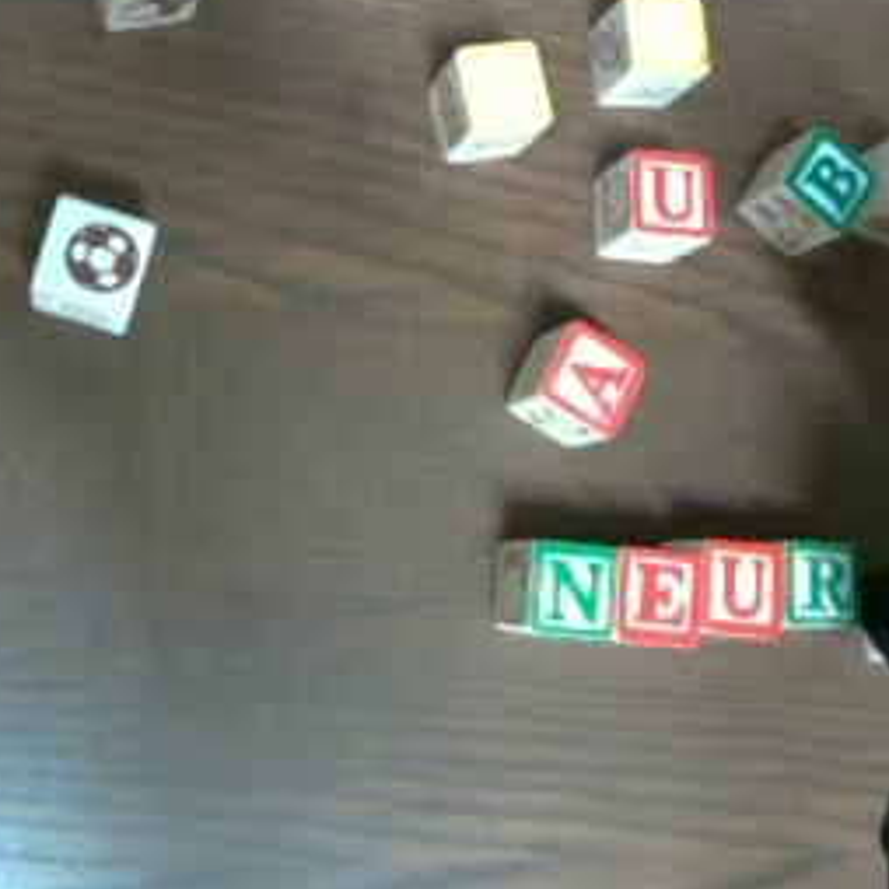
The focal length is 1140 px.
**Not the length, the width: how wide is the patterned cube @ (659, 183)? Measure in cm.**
3.9 centimeters

